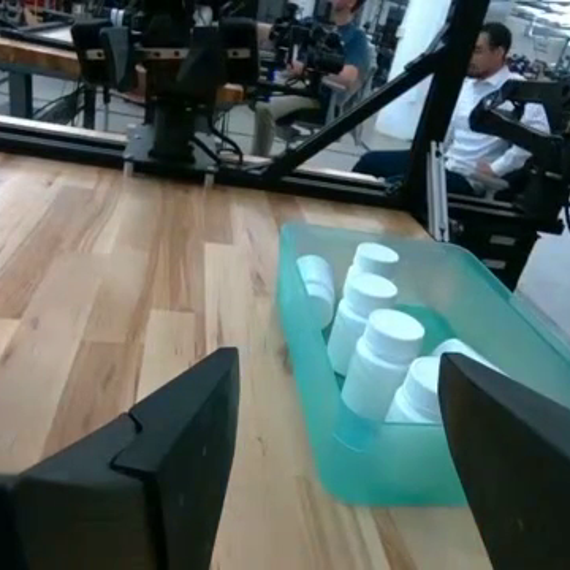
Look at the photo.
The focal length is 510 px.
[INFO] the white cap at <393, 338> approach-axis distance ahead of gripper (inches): 7.4
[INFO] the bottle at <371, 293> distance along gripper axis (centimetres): 23.9
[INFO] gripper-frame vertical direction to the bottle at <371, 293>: down
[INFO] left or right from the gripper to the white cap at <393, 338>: right
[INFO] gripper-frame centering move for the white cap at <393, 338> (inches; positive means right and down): [1.8, 3.1]
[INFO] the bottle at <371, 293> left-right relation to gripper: right
